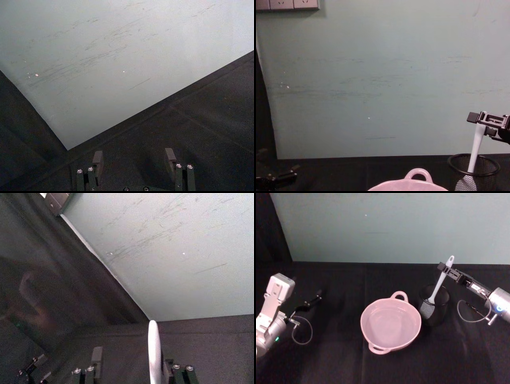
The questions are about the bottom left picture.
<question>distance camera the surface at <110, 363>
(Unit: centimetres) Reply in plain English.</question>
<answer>The distance from the camera to the surface at <110, 363> is 50.5 centimetres.</answer>
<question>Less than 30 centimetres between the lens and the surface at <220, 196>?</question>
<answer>no</answer>
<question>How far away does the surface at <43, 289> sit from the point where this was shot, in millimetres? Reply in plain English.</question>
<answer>Looking through the camera, the surface at <43, 289> is about 884 millimetres away.</answer>
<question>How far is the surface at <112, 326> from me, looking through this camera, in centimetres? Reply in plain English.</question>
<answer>Measured from the camera, the surface at <112, 326> is 67.0 centimetres away.</answer>
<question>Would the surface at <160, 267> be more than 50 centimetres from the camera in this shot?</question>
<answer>yes</answer>
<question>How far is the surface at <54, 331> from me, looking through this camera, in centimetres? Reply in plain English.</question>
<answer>The camera sees the surface at <54, 331> at a depth of 91.6 centimetres.</answer>
